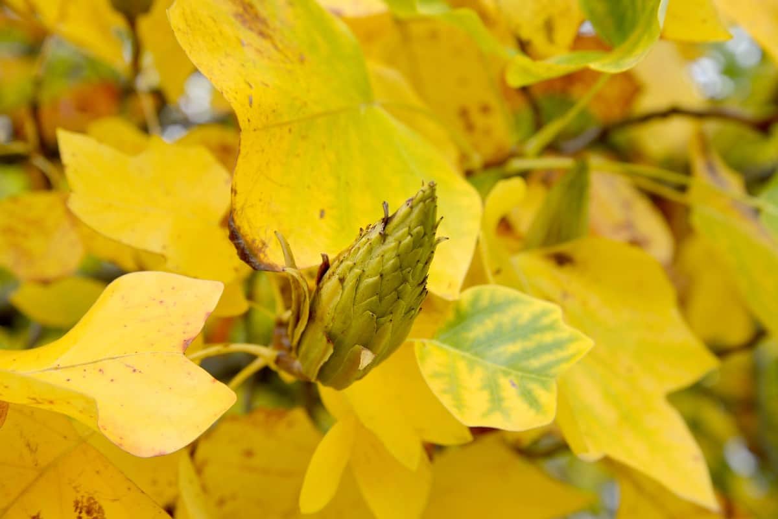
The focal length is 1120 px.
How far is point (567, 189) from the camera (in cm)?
38.1
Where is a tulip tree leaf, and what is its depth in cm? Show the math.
Position in the image: (625, 359)
Endpoints: (578, 240), (688, 499)
Size in the image = √((688 - 578)² + (499 - 240)²) = 281 px
Actual size ≈ 9.2 cm
Depth = focal length × actual size / size in the image = 1120 × 9.2 / 281 = 36.7 cm
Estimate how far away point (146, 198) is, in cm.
33.6
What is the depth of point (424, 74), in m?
0.463
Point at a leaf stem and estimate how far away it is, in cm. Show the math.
Position in the image: (235, 350)
Endpoints: (187, 355), (276, 351)
Size in the image = √((276 - 187)² + (355 - 351)²) = 89 px
Actual size ≈ 2.5 cm
Depth = focal length × actual size / size in the image = 1120 × 2.5 / 89 = 31.5 cm
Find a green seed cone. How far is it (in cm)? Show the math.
Position in the image: (370, 294)
Endpoints: (318, 379), (434, 183)
Size in the image = √((434 - 318)² + (379 - 183)²) = 228 px
Actual size ≈ 5.7 cm
Depth = focal length × actual size / size in the image = 1120 × 5.7 / 228 = 28.0 cm
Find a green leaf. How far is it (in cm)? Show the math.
Position in the image: (500, 358)
Endpoints: (423, 374), (589, 339)
Size in the image = √((589 - 423)² + (374 - 339)²) = 170 px
Actual size ≈ 4.5 cm
Depth = focal length × actual size / size in the image = 1120 × 4.5 / 170 = 29.6 cm
